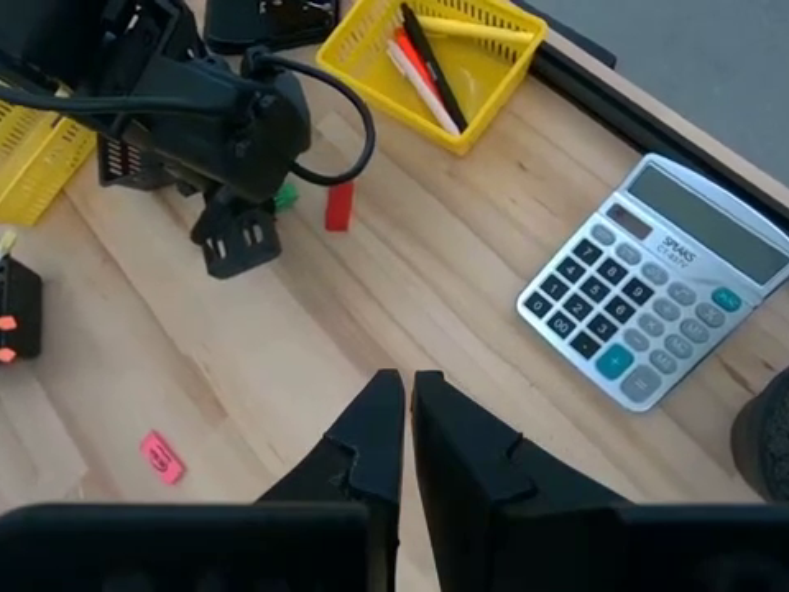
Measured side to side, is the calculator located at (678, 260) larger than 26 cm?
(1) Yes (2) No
2
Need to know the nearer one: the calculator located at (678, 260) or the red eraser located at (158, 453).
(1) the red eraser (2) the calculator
2
